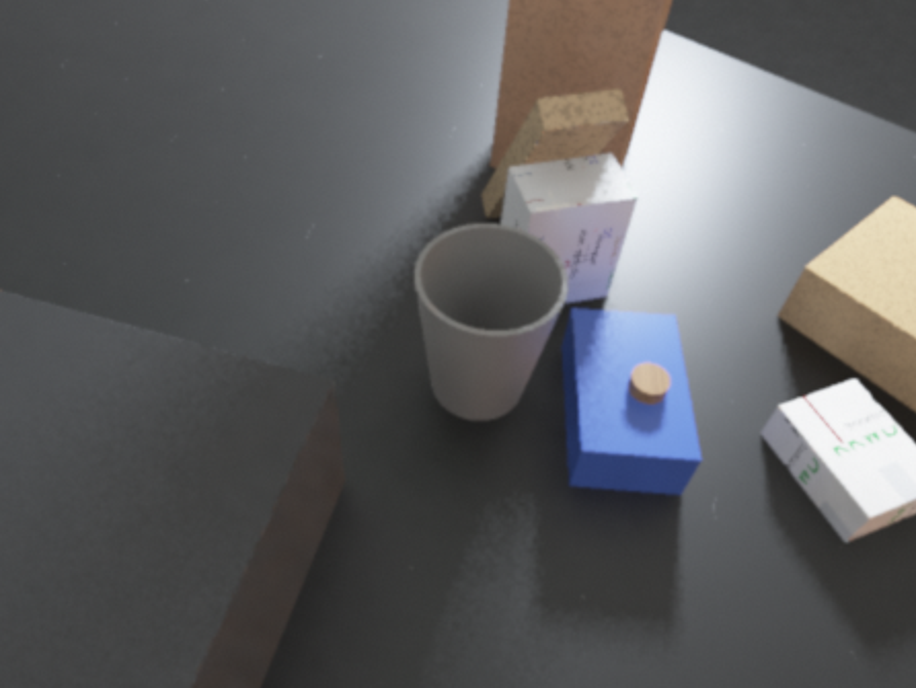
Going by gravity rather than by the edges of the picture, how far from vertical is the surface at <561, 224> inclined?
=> 0°
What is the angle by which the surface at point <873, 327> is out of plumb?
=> 1°
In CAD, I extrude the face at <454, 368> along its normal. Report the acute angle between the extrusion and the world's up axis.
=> 83°
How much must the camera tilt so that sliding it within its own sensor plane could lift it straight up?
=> 52°
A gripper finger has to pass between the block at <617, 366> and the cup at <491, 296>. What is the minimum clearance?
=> 0.8 inches
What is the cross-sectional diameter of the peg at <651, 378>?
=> 0.8 inches
